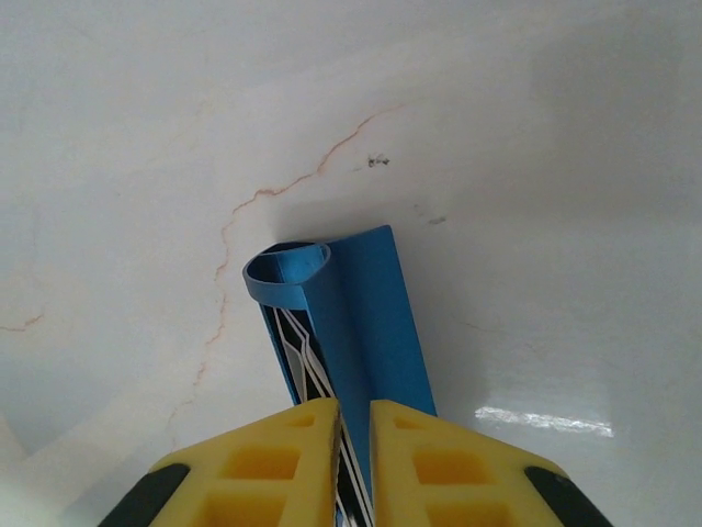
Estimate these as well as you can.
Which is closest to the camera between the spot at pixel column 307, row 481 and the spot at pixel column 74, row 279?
the spot at pixel column 307, row 481
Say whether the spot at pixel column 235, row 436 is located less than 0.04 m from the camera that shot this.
no
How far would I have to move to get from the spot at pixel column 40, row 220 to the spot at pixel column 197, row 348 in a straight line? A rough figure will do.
about 0.11 m
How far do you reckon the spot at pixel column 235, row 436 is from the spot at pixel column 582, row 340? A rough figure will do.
about 0.09 m
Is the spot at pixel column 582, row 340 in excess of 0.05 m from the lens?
yes
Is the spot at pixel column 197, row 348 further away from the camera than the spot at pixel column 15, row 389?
no
